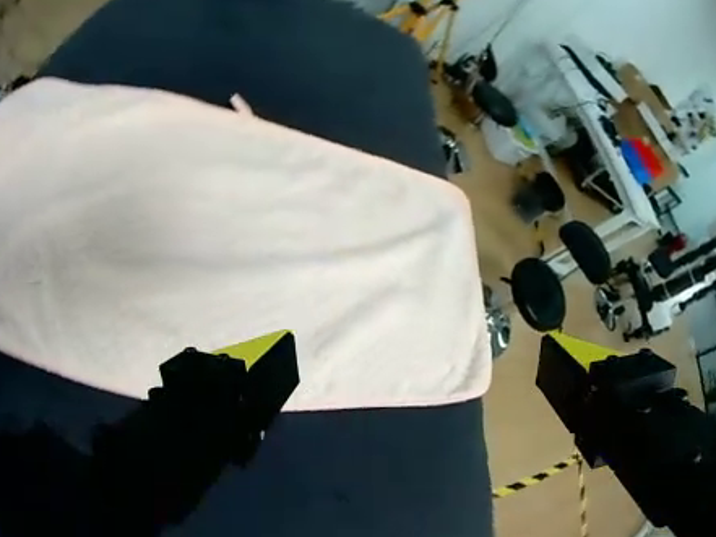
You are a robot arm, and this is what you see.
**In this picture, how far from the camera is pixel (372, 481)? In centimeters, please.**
30 centimeters

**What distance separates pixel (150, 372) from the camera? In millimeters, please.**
250 millimeters

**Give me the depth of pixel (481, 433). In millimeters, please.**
365 millimeters

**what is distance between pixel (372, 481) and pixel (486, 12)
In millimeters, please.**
2344 millimeters

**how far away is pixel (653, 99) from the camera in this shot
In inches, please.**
62 inches

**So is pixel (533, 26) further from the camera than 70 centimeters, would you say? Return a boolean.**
true

